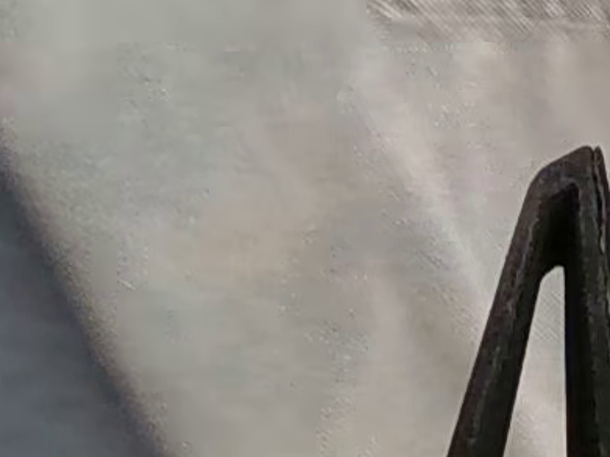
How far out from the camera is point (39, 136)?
0.570 feet

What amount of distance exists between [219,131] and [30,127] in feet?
0.102

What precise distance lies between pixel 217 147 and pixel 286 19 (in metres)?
0.027

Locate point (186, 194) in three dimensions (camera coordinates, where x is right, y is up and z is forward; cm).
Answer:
(-2.0, 0.6, 18.5)

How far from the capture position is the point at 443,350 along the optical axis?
22.3 centimetres

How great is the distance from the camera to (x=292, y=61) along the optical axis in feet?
0.627

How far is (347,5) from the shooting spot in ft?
0.640

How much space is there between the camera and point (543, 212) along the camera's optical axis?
11.0 centimetres

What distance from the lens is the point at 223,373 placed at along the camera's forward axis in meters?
0.193

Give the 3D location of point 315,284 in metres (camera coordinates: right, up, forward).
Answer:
(0.003, -0.011, 0.201)

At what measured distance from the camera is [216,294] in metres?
0.190

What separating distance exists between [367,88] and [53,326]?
71 mm

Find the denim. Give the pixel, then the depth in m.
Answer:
(454, 31), 0.210 m

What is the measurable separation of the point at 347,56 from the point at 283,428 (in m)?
0.073

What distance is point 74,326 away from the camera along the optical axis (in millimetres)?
190
